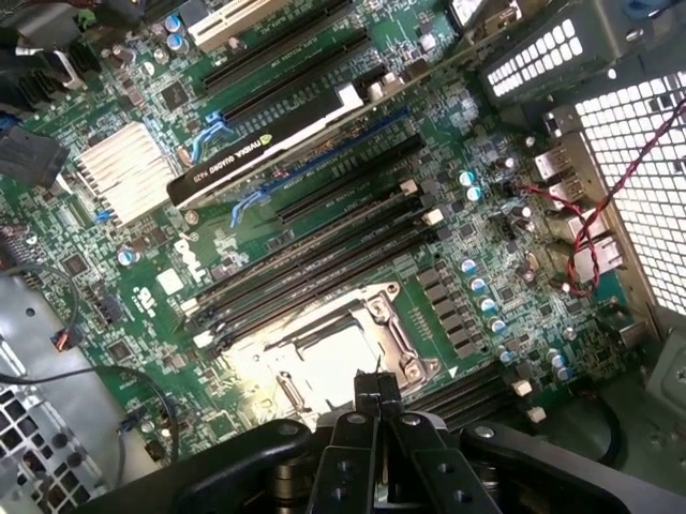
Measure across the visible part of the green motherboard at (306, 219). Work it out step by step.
Actual span ≈ 28.8 cm
Edge pixels: (26, 257), (516, 191)
Apparent span = √((516 - 26)² + (257 - 191)²) = 494 px
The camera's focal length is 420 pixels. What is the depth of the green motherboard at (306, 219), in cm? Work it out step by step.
Distance from the camera = focal length · actual span / apparent span = 420 · 28.8 / 494 = 24.5 cm
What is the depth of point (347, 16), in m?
0.22
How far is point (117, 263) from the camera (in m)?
0.25
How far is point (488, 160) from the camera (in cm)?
23.7
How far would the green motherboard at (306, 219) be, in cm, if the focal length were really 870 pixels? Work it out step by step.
Distance from the camera = focal length · actual span / apparent span = 870 · 28.8 / 494 = 50.7 cm
